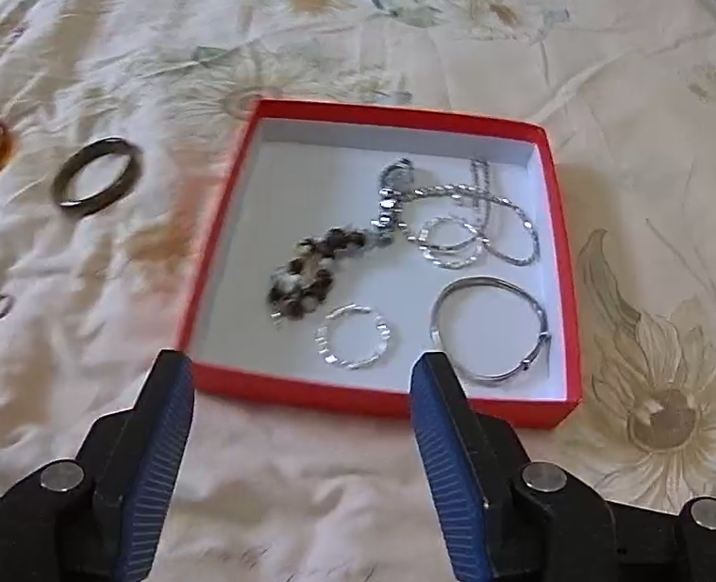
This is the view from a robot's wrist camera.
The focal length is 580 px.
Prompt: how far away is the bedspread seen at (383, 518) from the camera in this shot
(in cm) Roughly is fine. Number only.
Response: 27

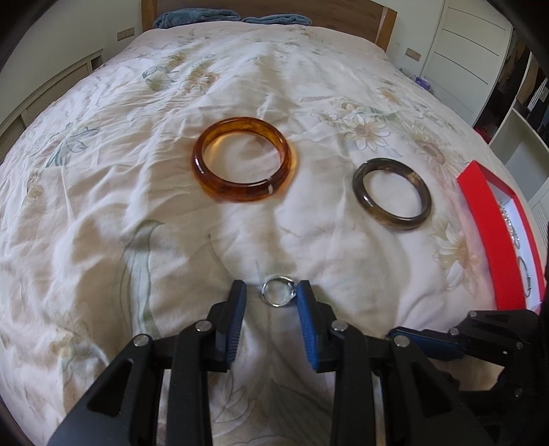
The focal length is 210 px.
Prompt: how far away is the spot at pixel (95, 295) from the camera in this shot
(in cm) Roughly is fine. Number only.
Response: 8

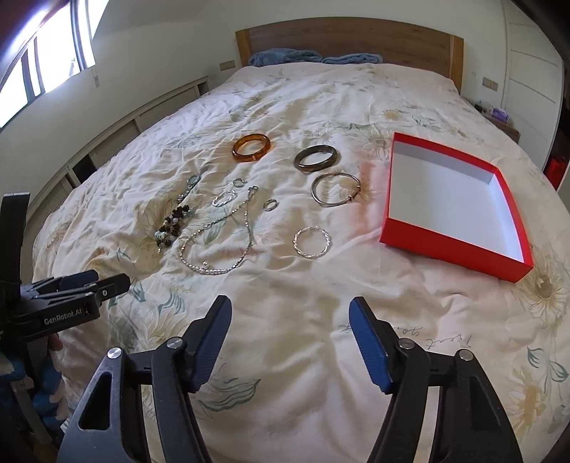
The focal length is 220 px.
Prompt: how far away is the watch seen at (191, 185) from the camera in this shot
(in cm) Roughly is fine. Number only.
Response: 34

